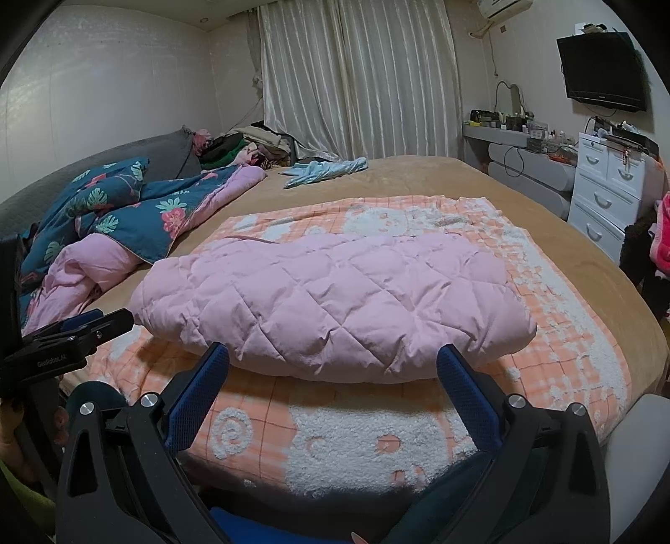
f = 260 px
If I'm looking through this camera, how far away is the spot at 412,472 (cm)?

19.9

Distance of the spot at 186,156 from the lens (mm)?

1802

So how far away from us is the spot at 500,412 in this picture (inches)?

2.5

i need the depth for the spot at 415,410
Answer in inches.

9.9

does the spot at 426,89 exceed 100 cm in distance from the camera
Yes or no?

Yes.

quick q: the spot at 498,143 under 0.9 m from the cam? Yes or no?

No.

